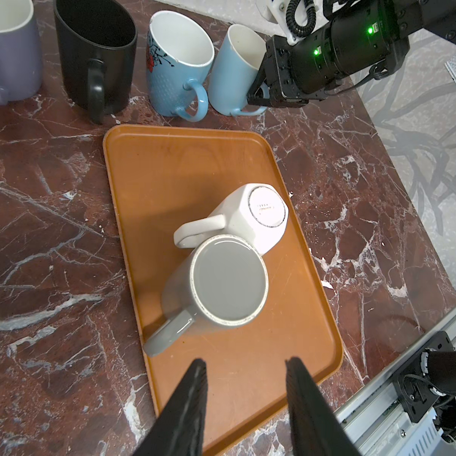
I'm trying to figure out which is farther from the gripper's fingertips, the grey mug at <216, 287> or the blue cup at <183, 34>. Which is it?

the blue cup

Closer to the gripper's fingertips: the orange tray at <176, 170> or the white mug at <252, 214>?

the white mug

